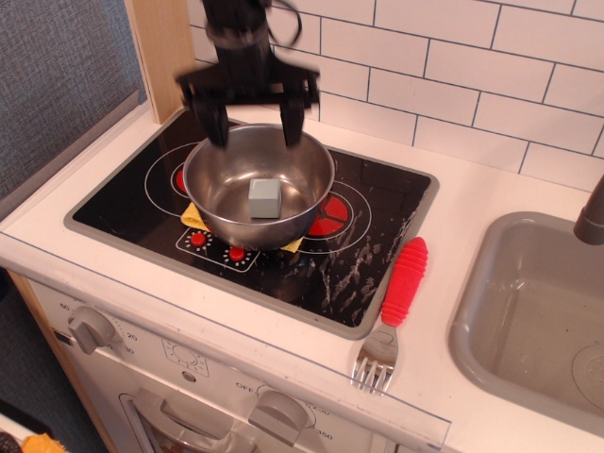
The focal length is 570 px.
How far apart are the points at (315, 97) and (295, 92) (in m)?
0.015
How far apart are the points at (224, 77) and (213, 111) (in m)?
0.032
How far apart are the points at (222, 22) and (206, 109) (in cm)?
7.6
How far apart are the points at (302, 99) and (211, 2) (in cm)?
9.6
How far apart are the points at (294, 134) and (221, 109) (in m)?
0.060
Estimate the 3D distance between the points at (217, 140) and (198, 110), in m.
0.035
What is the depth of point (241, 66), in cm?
38.2
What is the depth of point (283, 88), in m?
0.419
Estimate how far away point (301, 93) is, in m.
0.409
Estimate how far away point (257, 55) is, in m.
0.374
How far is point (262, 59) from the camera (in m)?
0.387
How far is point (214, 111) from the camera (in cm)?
41.7
